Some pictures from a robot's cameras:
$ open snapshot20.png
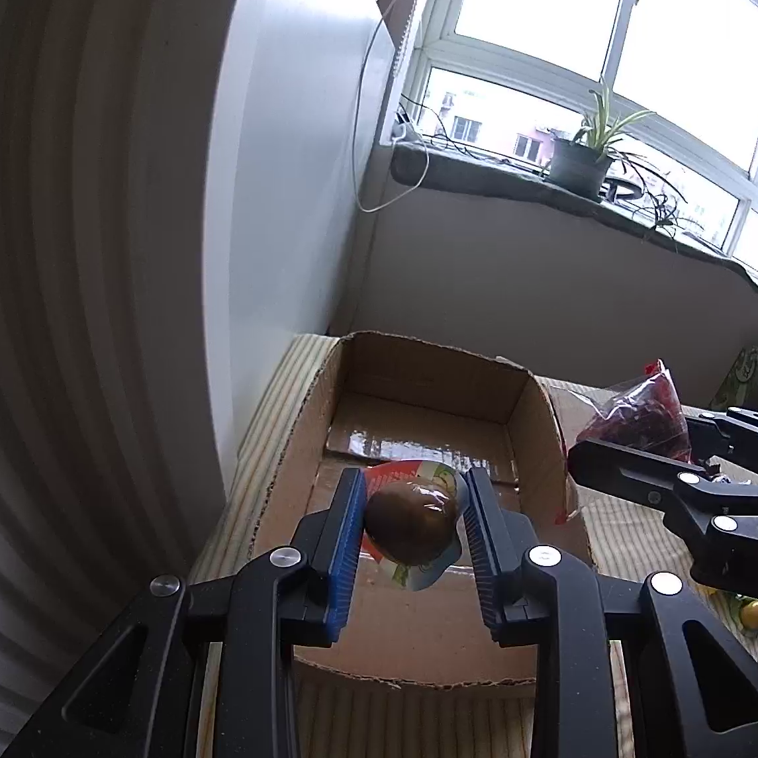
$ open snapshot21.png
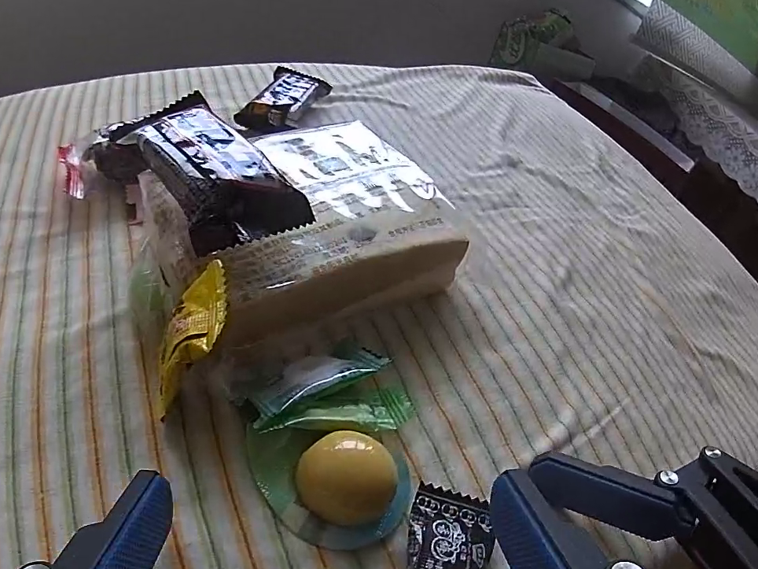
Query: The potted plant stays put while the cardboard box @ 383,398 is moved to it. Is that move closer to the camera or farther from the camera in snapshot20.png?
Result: farther
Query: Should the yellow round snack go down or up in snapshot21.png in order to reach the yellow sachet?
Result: up
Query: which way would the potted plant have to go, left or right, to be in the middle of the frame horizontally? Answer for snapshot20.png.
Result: left
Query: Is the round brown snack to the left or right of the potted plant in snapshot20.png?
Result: left
